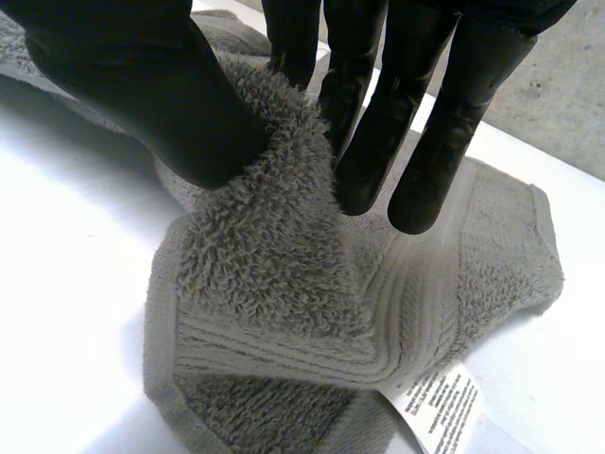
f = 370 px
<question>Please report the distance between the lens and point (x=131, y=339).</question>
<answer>125 mm</answer>
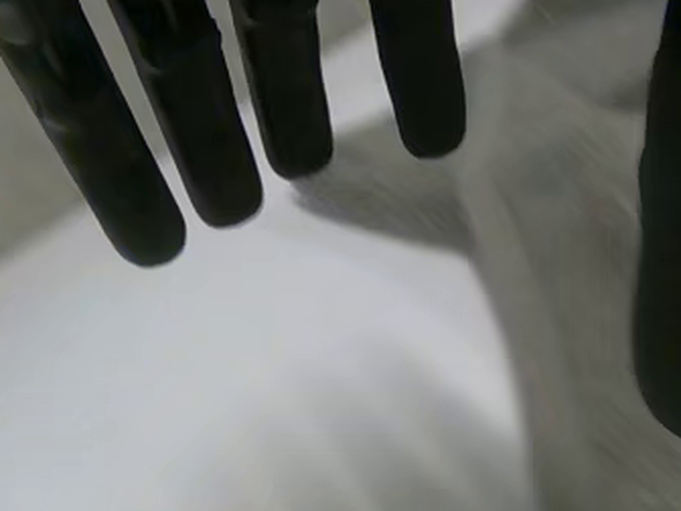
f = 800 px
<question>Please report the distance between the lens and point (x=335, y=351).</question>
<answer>313 mm</answer>
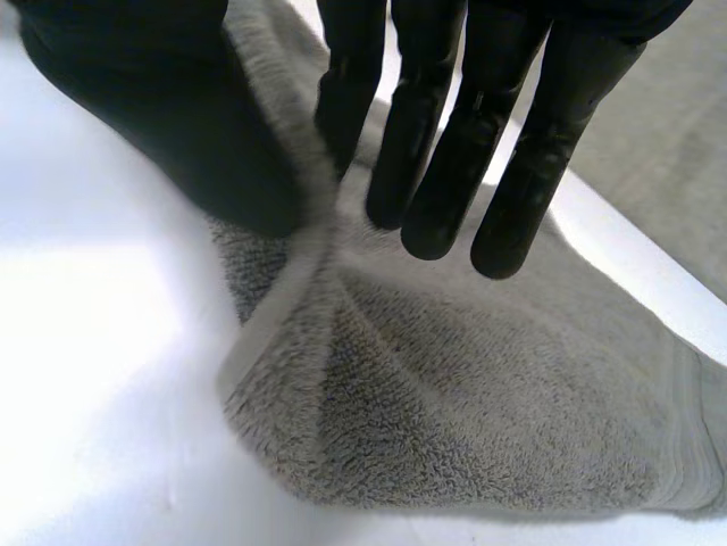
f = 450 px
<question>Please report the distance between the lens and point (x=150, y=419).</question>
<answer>154 mm</answer>
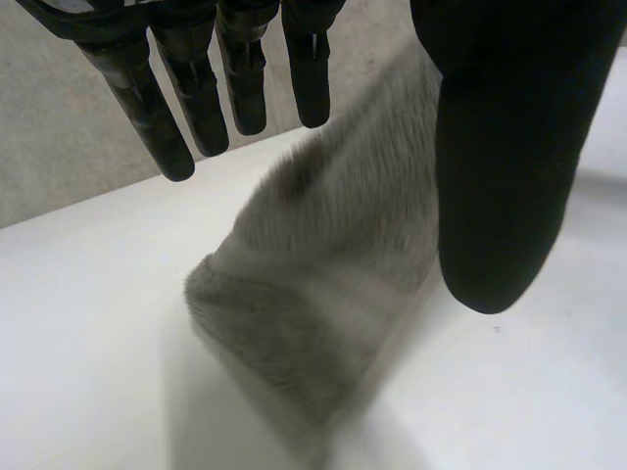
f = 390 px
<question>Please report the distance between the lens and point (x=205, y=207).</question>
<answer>488 mm</answer>
